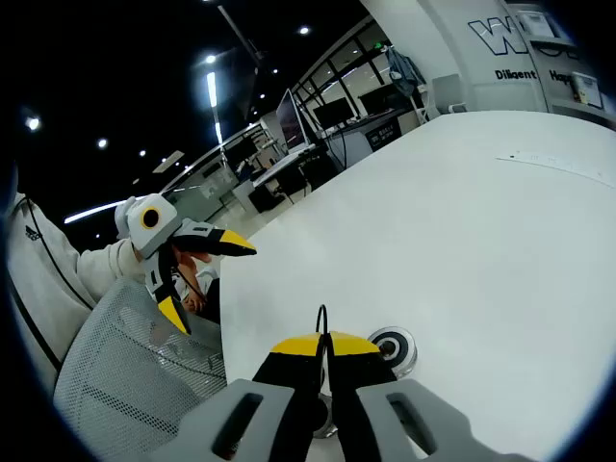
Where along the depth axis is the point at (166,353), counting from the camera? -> 0.180 meters
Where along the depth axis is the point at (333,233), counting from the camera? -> 0.344 meters
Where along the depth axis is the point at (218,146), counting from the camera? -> 4.737 meters
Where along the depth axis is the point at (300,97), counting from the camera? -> 4.416 meters
